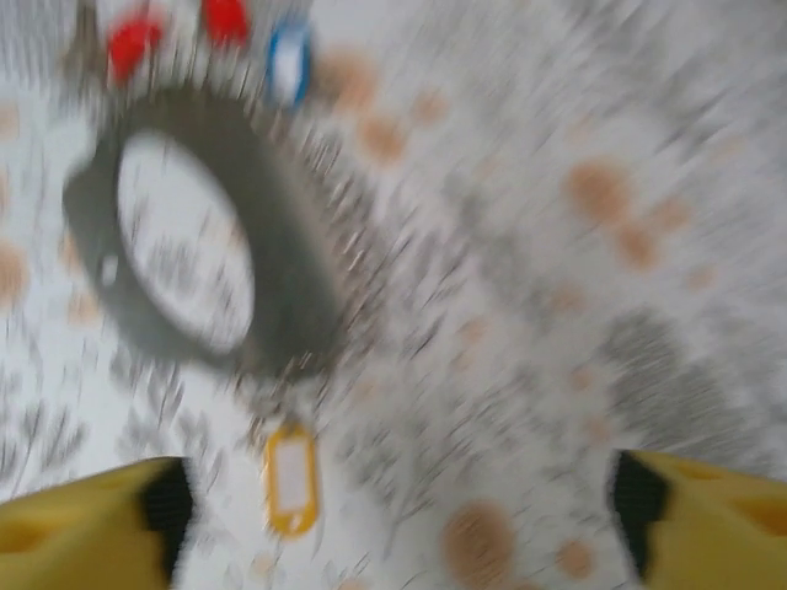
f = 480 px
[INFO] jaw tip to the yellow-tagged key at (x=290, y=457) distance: 14cm
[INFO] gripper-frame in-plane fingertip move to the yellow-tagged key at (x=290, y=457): left by 5cm, down by 9cm
